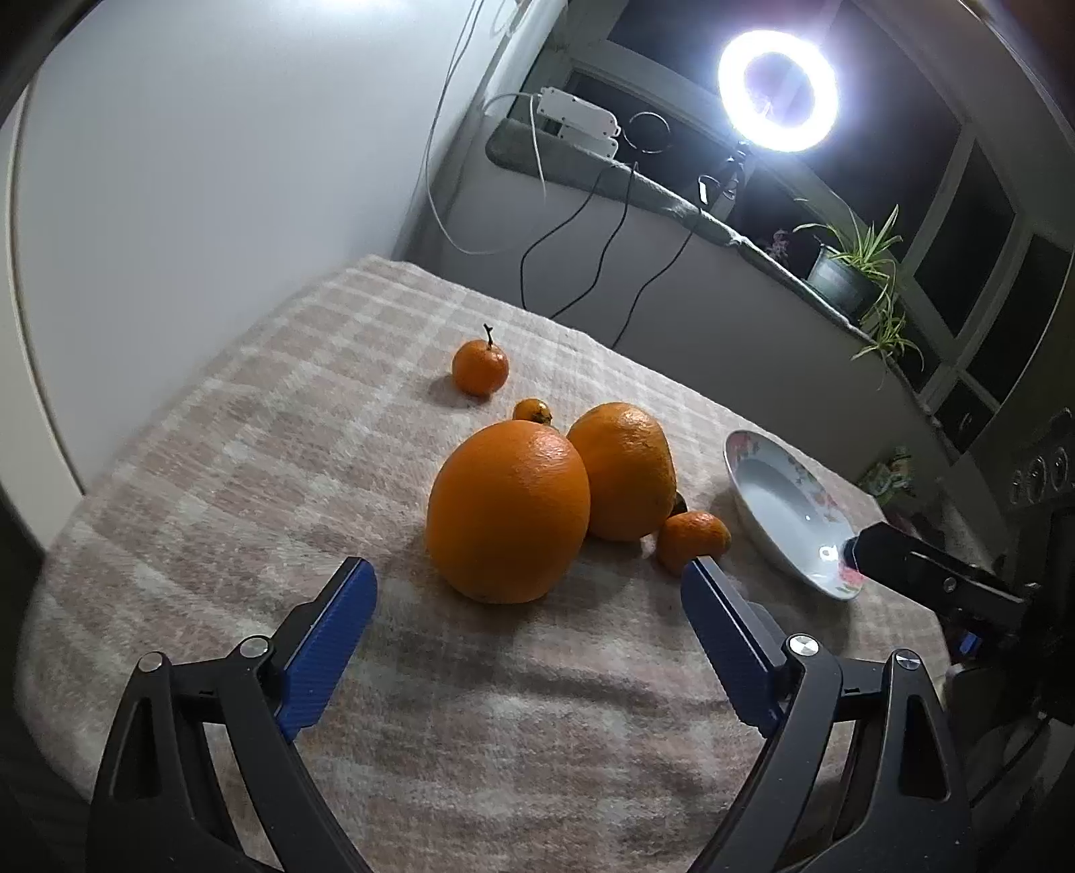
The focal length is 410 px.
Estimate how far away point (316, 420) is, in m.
0.195
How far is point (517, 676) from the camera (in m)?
0.141
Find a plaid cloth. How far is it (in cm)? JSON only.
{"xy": [562, 732], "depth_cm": 12.9}
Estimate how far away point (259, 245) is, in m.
0.209
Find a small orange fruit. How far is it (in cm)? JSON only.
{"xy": [479, 364], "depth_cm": 25.5}
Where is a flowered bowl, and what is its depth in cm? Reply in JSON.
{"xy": [793, 520], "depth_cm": 31.5}
